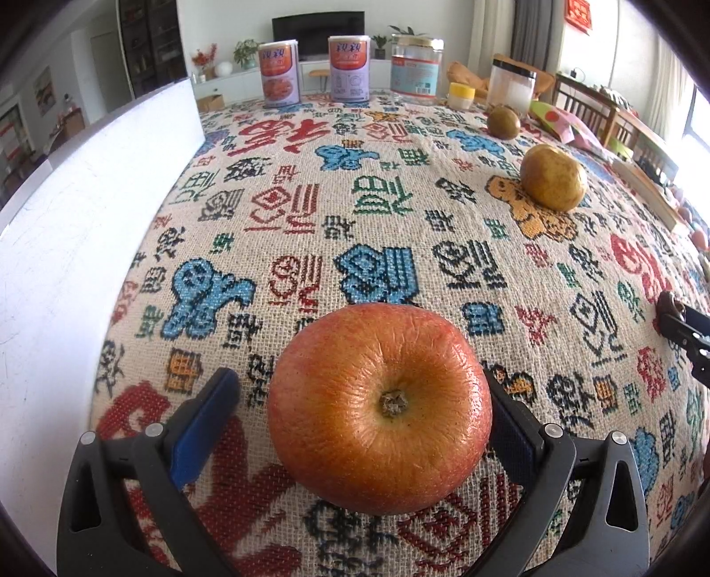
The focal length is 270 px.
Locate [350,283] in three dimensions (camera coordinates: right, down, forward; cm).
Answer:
(0.0, -0.5, 14.2)

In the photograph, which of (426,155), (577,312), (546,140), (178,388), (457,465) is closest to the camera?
(457,465)

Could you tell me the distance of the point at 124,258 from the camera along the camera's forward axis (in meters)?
0.145

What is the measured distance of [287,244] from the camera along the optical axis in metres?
0.158

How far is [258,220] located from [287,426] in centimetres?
14.6

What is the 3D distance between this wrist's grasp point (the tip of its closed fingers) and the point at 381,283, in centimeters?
4.4

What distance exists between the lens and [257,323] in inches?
5.02

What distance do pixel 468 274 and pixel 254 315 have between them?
0.386ft

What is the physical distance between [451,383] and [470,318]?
65mm

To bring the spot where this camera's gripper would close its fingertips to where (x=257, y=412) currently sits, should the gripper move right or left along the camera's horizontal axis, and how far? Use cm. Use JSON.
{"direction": "left", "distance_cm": 3.9}

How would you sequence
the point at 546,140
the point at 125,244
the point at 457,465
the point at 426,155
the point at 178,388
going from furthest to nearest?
the point at 546,140
the point at 426,155
the point at 125,244
the point at 178,388
the point at 457,465

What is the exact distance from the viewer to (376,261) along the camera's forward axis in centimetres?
15.1

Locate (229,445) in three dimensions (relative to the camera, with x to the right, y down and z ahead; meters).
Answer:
(-0.050, 0.063, 0.093)

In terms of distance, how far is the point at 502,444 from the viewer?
0.074m

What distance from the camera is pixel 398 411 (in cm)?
7.1

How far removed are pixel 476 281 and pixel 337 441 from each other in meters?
0.117

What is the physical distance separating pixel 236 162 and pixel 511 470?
0.306m

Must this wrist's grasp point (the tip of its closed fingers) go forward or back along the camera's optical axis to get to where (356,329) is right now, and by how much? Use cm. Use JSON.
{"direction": "back", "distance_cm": 5.2}

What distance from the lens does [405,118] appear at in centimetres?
30.7

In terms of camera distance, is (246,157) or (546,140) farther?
(546,140)

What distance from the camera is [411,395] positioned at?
73 mm

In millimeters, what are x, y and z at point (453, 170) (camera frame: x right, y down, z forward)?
(92, -111, 216)

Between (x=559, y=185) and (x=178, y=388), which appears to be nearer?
(x=178, y=388)

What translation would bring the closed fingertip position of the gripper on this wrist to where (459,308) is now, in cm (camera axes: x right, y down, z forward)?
(5.6, -2.7, 0.1)

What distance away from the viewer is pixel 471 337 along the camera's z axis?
12.2cm

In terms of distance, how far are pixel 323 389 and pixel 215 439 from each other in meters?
0.049

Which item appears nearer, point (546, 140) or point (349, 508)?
point (349, 508)
